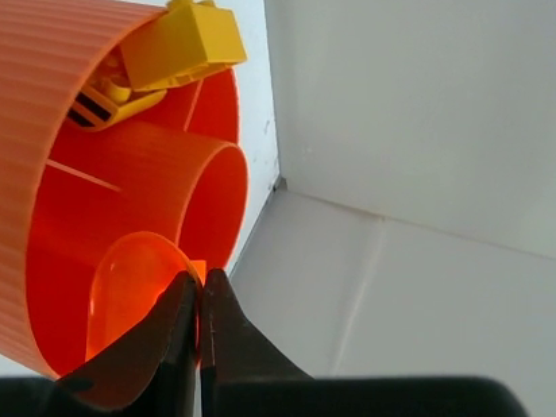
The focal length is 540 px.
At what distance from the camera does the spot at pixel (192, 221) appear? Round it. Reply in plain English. The spot at pixel (192, 221) lies at roughly 0.23 m from the camera.
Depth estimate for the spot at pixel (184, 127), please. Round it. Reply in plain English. Along the camera's viewing axis, the spot at pixel (184, 127) is 0.22 m out.
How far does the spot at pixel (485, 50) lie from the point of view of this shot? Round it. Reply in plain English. The range from the camera to the spot at pixel (485, 50) is 0.51 m.
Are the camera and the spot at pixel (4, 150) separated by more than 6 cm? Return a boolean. True
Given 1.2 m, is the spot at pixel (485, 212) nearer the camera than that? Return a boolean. True
